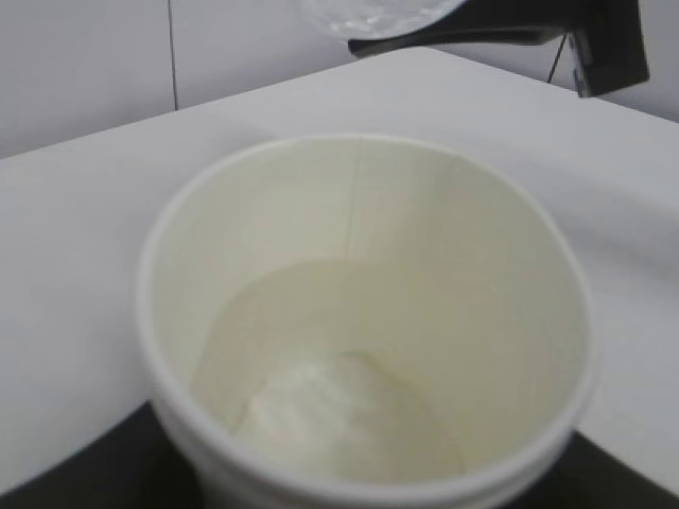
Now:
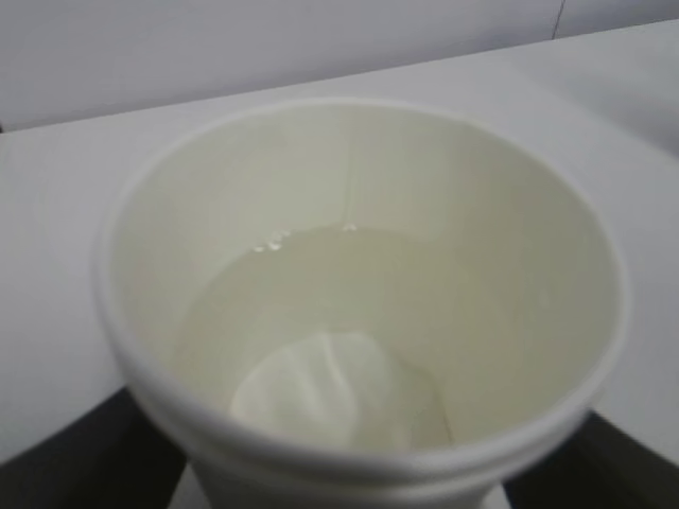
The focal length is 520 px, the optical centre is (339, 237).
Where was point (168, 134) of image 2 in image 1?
out of view
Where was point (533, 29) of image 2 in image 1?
[148, 103]
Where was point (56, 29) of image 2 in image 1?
out of view
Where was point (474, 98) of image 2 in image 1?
[50, 194]
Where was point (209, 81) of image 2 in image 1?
out of view
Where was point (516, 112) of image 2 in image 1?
[93, 206]
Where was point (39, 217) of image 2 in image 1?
out of view
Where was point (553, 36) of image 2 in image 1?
[177, 107]
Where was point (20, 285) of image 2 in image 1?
out of view
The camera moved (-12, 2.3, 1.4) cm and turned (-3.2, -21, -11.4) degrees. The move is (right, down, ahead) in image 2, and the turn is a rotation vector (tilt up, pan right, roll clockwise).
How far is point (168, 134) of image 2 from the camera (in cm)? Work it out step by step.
Same point in image 1: out of view, so can't triangulate
Estimated depth ≈ 26.3 cm
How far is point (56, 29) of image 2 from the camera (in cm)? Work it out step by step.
Same point in image 1: out of view, so can't triangulate
Estimated depth ≈ 24.5 cm
